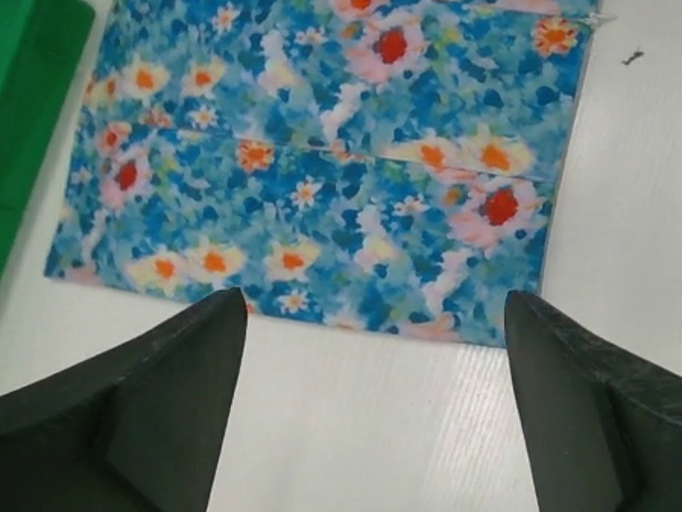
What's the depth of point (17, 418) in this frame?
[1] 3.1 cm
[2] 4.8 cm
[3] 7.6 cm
3

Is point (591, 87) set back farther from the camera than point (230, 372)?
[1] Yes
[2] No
1

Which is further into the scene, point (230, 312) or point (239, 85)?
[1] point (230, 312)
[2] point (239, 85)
2

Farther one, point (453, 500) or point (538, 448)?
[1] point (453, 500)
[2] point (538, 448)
1

